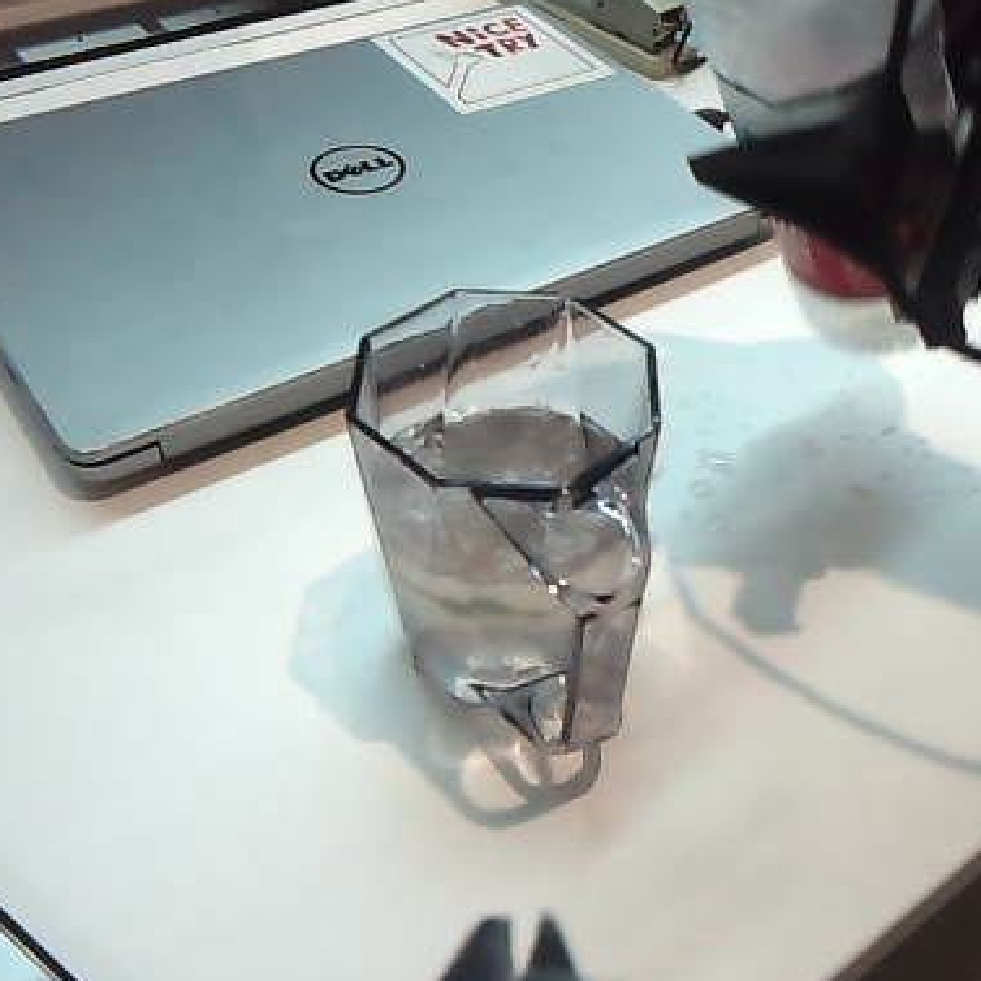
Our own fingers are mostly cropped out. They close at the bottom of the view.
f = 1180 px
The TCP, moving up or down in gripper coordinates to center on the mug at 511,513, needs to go 56 millimetres down.
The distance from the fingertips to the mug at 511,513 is 178 millimetres.
